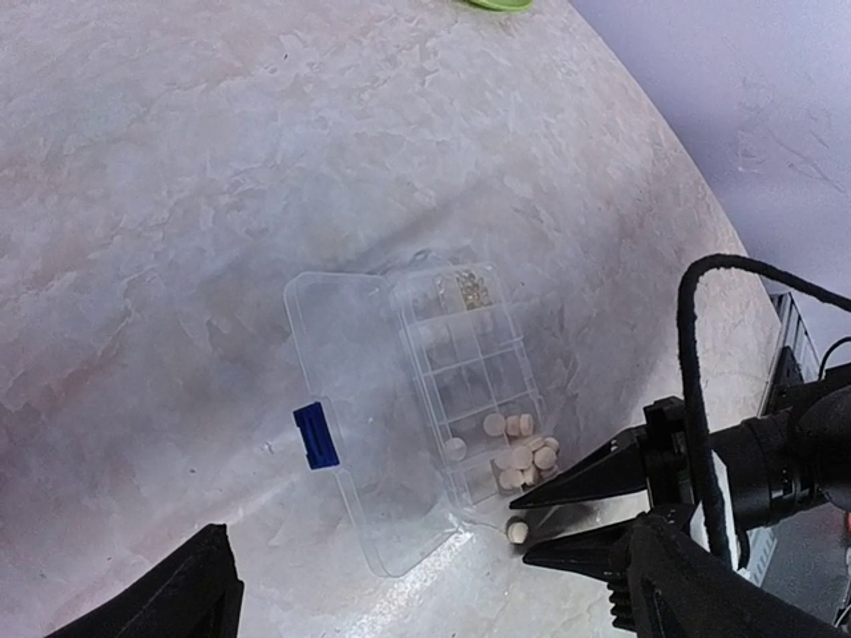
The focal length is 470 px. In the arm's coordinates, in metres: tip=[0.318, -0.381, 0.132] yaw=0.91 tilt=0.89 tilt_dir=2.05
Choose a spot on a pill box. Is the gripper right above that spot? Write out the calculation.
Pill box: at (412, 355)
Where the gripper would land: (308, 511)
Offset right in the image ≈ 0.053 m
Offset up in the image ≈ 0.079 m
Image right, in the arm's axes = (cos(yaw), sin(yaw)) = (cos(0.91), sin(0.91)) = (0.614, 0.790)
Image up, in the arm's axes = (-sin(yaw), cos(yaw)) = (-0.790, 0.614)
Move = offset right * image right + offset up * image up = 0.053 * (0.614, 0.790) + 0.079 * (-0.790, 0.614) = (-0.030, 0.090) m
Target = tip + move = (0.318, -0.381) + (-0.030, 0.090) = (0.288, -0.291) m
Distance to move = sqrt((-0.030)^2 + 0.090^2) = 0.095 m
Lined up (within 0.02 m)? 0.095 >= 0.02, so no
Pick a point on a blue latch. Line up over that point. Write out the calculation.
Blue latch: at (311, 422)
Where the gripper would land: (308, 511)
Offset right in the image ≈ -0.007 m
Offset up in the image ≈ 0.037 m
Image right, in the arm's axes = (cos(yaw), sin(yaw)) = (cos(0.91), sin(0.91)) = (0.614, 0.790)
Image up, in the arm's axes = (-sin(yaw), cos(yaw)) = (-0.790, 0.614)
Move = offset right * image right + offset up * image up = -0.007 * (0.614, 0.790) + 0.037 * (-0.790, 0.614) = (-0.034, 0.017) m
Target = tip + move = (0.318, -0.381) + (-0.034, 0.017) = (0.284, -0.364) m
Distance to move = sqrt((-0.034)^2 + 0.017^2) = 0.038 m
Already lined up (within 0.02 m)? 0.038 >= 0.02, so no
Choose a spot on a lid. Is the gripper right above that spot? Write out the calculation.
Lid: at (347, 324)
Where the gripper would land: (308, 511)
Offset right in the image ≈ 0.017 m
Offset up in the image ≈ 0.091 m
Image right, in the arm's axes = (cos(yaw), sin(yaw)) = (cos(0.91), sin(0.91)) = (0.614, 0.790)
Image up, in the arm's axes = (-sin(yaw), cos(yaw)) = (-0.790, 0.614)
Move = offset right * image right + offset up * image up = 0.017 * (0.614, 0.790) + 0.091 * (-0.790, 0.614) = (-0.061, 0.069) m
Target = tip + move = (0.318, -0.381) + (-0.061, 0.069) = (0.257, -0.312) m
Distance to move = sqrt((-0.061)^2 + 0.069^2) = 0.092 m
Lined up (within 0.02 m)? 0.092 >= 0.02, so no
